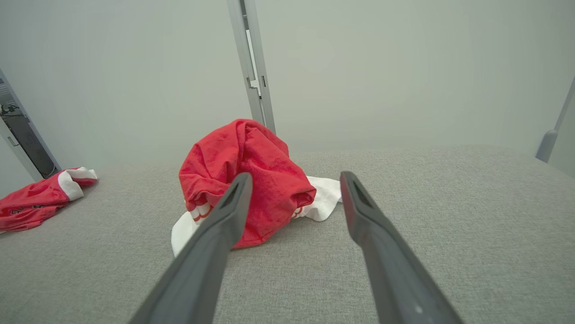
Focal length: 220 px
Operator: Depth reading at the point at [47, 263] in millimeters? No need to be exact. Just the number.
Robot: 278
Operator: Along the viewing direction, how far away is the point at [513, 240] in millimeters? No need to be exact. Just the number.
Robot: 220
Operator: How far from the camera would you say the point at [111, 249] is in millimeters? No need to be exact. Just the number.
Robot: 283
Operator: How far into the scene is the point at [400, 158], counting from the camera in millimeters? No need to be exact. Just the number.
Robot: 399
